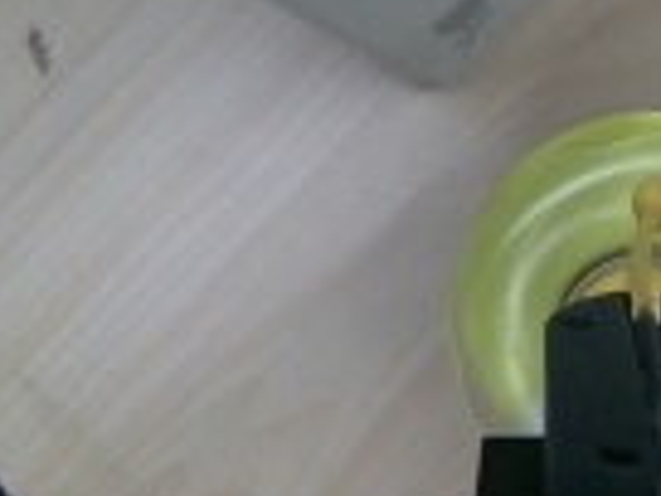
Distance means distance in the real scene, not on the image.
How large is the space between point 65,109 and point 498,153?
5.51 inches

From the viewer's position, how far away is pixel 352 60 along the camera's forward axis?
327mm

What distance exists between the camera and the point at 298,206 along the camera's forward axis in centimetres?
33.3

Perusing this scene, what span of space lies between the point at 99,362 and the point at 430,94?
0.14 metres

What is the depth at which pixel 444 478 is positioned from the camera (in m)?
0.32

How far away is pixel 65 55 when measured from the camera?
14.21 inches

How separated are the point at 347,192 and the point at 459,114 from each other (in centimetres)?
4.1

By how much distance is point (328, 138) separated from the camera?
33.0cm

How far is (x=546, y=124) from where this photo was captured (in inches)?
12.07

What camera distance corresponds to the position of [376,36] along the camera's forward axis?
258mm

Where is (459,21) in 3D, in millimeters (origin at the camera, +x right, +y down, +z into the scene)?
(34, -58, 277)

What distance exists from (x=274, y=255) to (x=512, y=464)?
0.784ft

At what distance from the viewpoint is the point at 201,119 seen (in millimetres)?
345

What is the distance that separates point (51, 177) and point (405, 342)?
0.416 ft

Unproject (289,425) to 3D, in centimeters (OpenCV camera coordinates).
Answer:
(-1.1, 5.5, 33.4)

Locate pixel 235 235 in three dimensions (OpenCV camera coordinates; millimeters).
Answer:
(-27, -3, 341)

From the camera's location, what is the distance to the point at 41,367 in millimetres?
364
